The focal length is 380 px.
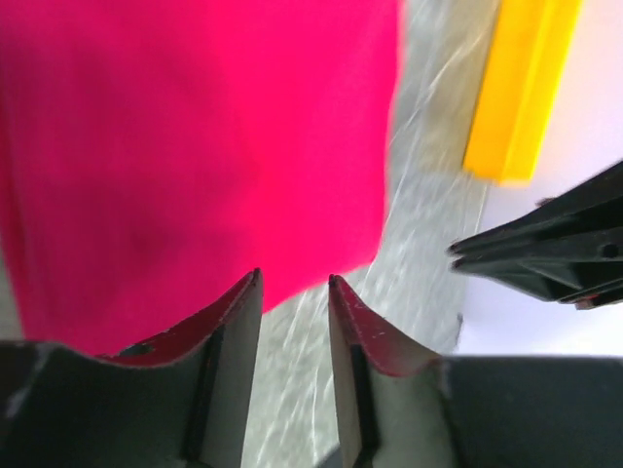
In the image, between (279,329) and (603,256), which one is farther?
(279,329)

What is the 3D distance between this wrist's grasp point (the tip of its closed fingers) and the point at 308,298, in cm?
18.6

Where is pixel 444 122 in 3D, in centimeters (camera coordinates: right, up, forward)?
(16.4, 14.0, 46.5)

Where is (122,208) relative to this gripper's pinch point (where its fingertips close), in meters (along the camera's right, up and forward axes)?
(-0.073, 0.030, 0.010)

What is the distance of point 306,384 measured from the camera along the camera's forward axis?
369mm

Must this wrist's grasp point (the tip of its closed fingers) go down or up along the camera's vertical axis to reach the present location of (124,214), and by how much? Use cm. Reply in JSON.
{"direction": "up", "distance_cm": 2.7}

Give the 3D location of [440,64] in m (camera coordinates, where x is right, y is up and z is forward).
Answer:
(0.143, 0.188, 0.414)

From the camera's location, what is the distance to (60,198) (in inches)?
5.54

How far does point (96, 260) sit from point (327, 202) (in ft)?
0.540

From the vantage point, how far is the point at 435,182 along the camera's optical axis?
496 millimetres

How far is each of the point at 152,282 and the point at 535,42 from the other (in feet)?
1.755

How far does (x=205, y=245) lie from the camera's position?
0.202 meters

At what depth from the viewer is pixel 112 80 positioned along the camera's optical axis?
0.472 feet

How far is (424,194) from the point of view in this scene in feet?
1.561

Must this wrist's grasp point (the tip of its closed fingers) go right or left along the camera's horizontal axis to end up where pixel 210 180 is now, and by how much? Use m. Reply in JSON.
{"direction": "left", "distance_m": 0.045}

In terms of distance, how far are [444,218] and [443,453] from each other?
56.5cm

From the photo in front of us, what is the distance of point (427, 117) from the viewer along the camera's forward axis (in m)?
0.423

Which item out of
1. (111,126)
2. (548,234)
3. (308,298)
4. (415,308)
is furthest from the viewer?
(415,308)

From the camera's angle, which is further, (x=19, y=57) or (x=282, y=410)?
(x=282, y=410)

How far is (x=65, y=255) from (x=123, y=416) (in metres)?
0.123

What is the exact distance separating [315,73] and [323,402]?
33.0cm

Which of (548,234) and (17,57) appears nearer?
(17,57)

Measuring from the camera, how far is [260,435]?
0.330 meters

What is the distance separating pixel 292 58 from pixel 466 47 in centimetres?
33.8

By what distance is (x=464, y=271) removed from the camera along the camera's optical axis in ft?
0.780

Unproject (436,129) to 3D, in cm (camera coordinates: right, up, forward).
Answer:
(15.0, 12.7, 45.2)

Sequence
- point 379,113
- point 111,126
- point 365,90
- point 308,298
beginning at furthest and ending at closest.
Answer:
point 308,298
point 379,113
point 365,90
point 111,126
